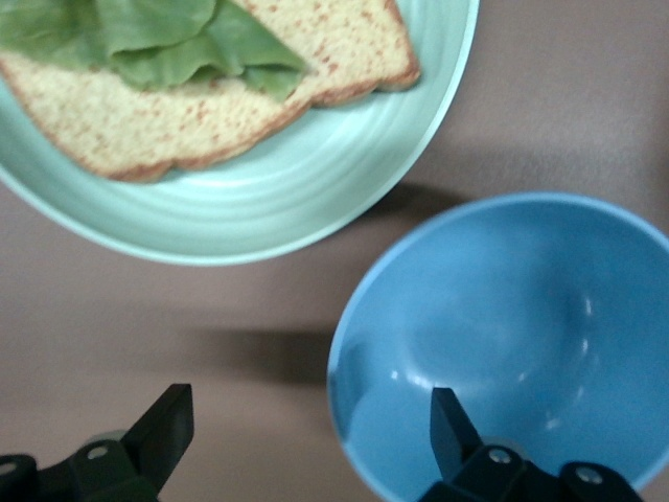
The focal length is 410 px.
Input: Please report the left/right offset of the blue bowl located at column 524, row 302 from the gripper. Round it.
Output: right by 4 inches
Input: How much approach distance remains between the fingertips and the blue bowl located at column 524, row 302? Round it.
Output: roughly 1 inch
